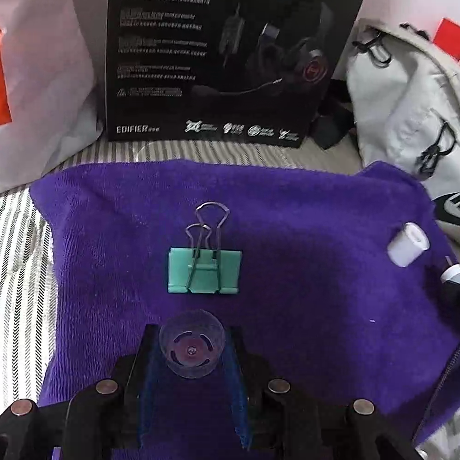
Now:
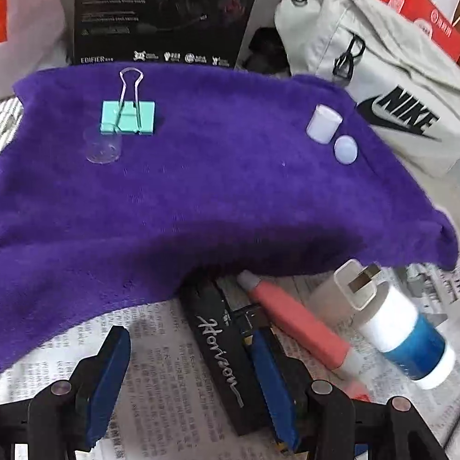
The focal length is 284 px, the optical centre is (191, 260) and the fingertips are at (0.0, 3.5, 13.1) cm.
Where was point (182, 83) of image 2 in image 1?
[259, 194]
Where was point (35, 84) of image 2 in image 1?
[63, 201]
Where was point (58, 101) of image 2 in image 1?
[101, 230]
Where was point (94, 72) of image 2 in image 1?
[144, 175]
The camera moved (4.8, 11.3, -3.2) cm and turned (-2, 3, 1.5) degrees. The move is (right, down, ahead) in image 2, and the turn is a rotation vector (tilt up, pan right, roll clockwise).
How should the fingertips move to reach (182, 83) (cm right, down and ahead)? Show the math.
Same point in image 1: (259, 194)
Lens distortion: too large to triangulate
Depth by eye ≈ 23.3 cm
Right of the camera ≈ -0.8 cm
Down from the camera ≈ -17.0 cm
Offset = (right, down, depth) - fingertips = (-0.8, -17.0, 23.3) - (0.0, 3.5, 13.1) = (-0.8, -20.5, 10.2) cm
Is that point where the fingertips would close? no
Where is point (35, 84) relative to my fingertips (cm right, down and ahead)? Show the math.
Same point in image 1: (63, 201)
Lens distortion: too large to triangulate
Depth by eye ≈ 18.1 cm
Right of the camera ≈ -13.4 cm
Down from the camera ≈ -15.1 cm
Offset = (right, down, depth) - fingertips = (-13.4, -15.1, 18.1) - (0.0, 3.5, 13.1) = (-13.4, -18.6, 5.0) cm
Is that point where the fingertips would close? no
